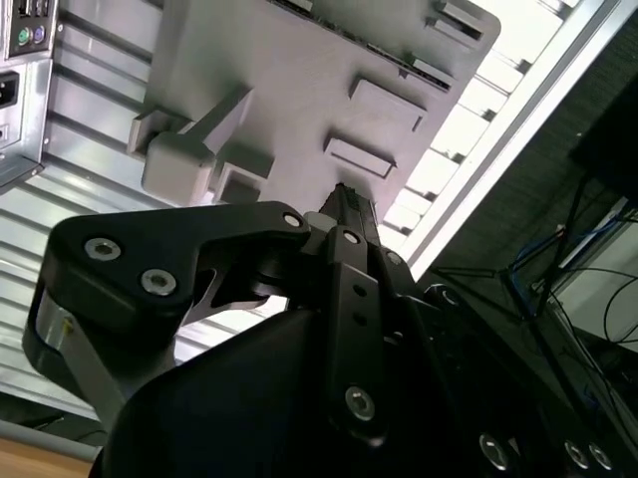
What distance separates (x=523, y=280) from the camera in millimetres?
1364

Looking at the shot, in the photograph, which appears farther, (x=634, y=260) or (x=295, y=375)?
(x=634, y=260)

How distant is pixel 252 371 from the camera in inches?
2.72

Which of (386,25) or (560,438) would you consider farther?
(386,25)

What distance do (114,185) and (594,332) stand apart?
1557 millimetres

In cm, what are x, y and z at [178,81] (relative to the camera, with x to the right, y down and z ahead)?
(-10.4, -11.7, 29.5)

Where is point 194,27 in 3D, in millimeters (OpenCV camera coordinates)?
(-87, -148, 275)

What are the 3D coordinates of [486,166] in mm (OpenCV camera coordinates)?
(141, -58, 327)

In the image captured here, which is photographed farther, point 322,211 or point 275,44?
point 275,44

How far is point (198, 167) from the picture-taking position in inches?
7.14

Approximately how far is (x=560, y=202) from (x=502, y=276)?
11.43 inches

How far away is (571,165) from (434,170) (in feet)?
3.494

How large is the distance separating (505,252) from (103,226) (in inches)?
55.54

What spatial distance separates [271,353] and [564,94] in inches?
12.53

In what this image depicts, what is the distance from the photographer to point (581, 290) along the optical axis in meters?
1.248

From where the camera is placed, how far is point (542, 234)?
4.193 feet

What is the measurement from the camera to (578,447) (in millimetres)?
80

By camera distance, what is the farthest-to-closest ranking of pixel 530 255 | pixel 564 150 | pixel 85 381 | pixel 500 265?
pixel 500 265, pixel 530 255, pixel 564 150, pixel 85 381

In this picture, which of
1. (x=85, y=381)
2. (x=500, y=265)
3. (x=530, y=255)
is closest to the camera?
(x=85, y=381)

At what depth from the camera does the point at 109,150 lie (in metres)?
0.332

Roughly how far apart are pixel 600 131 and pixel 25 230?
4.299 ft

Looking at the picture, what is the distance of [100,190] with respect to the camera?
0.353 meters

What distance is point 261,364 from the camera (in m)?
0.071
